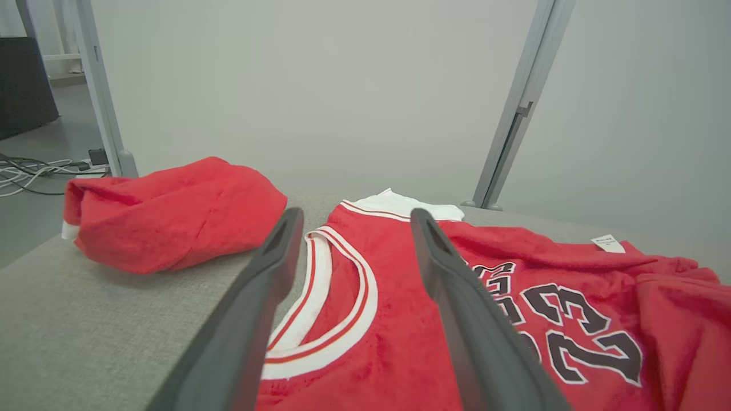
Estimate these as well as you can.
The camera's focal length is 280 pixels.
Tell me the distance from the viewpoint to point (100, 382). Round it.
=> Approx. 16 centimetres
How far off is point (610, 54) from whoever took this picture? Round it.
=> Approx. 55 centimetres
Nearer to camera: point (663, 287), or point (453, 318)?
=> Point (453, 318)
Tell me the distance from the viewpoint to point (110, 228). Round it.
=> Approx. 20 centimetres
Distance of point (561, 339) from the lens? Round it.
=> Approx. 21 centimetres
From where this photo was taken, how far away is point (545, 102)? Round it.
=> Approx. 60 centimetres
